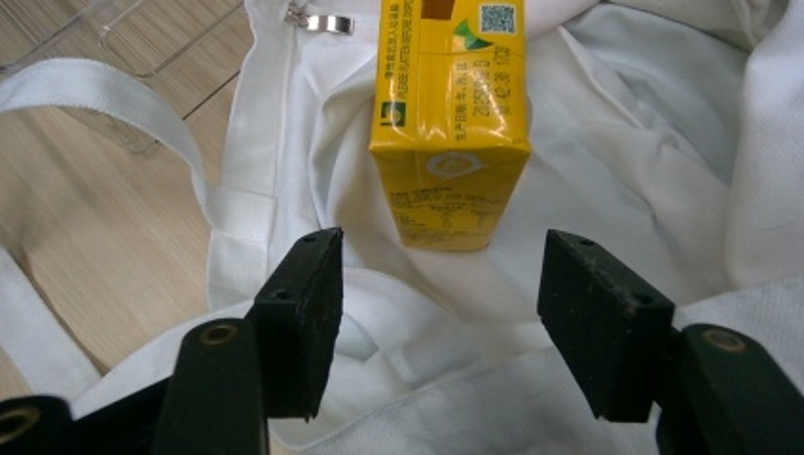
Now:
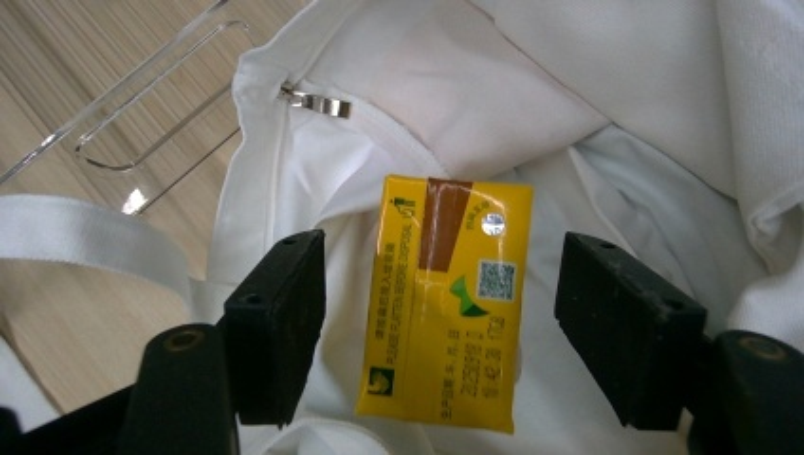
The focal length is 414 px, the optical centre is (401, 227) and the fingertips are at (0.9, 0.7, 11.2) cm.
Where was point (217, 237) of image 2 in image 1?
[230, 141]
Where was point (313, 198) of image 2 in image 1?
[321, 95]
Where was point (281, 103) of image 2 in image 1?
[289, 28]
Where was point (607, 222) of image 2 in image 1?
[608, 96]
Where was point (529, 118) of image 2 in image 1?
out of view
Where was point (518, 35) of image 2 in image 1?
out of view
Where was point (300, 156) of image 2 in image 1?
[308, 62]
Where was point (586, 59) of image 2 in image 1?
out of view
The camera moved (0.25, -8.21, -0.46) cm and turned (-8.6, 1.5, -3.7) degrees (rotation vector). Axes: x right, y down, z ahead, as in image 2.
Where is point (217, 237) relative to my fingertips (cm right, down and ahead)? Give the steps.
Match in image 1: (230, 141)
Lens distortion: small
With the camera's turn undone = (230, 141) rotated by (8.6, -1.5, 3.7) degrees = (217, 60)
Disparity in y = 60 - 237 = -177 px
Pixels from centre = 60 - 227 = -167 px
Depth = (focal length * move down - pixels from centre * move ahead) / disparity = (414 * (-8.21) - (-167) * (-0.46)) / (-177) = (-3398.94 - 76.82) / (-177) = -3475.76 / (-177) = 19.6 cm
Right of the camera = (x - centre x) * depth / focal length = (217 - 401) * 19.6 / 414 = -8.7 cm
Down from the camera = (y - centre y) * depth / focal length = (237 - 227) * 19.6 / 414 = 0.5 cm
From the fingertips = (right, down, depth) - fingertips = (-8.7, 0.5, 19.6) - (0.9, 0.7, 11.2) = (-9.6, -0.2, 8.4) cm
Between the fingers? no
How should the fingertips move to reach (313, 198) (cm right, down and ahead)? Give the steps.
Match in image 1: (321, 95)
Lens distortion: small
With the camera's turn undone = (321, 95) rotated by (8.6, -1.5, 3.7) degrees = (316, 16)
Disparity in y = 16 - 198 = -182 px
Pixels from centre = 16 - 227 = -211 px
Depth = (focal length * move down - pixels from centre * move ahead) / disparity = (414 * (-8.21) - (-211) * (-0.46)) / (-182) = (-3398.94 - 97.06) / (-182) = -3496 / (-182) = 19.2 cm
Right of the camera = (x - centre x) * depth / focal length = (313 - 401) * 19.2 / 414 = -4.1 cm
Down from the camera = (y - centre y) * depth / focal length = (198 - 227) * 19.2 / 414 = -1.3 cm
From the fingertips = (right, down, depth) - fingertips = (-4.1, -1.3, 19.2) - (0.9, 0.7, 11.2) = (-5.0, -2.0, 8.0) cm
Between the fingers? no
